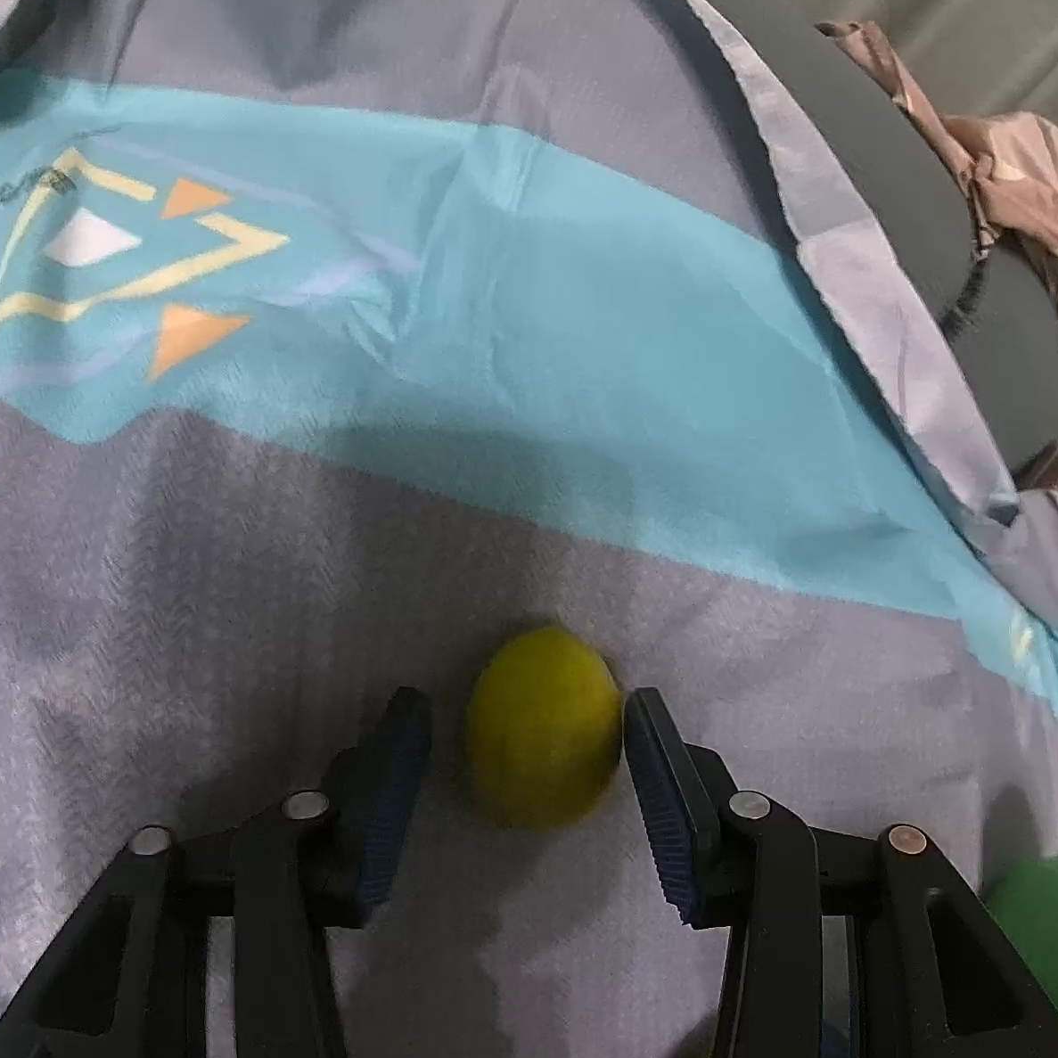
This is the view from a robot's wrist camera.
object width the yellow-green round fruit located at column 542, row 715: 3.2 cm
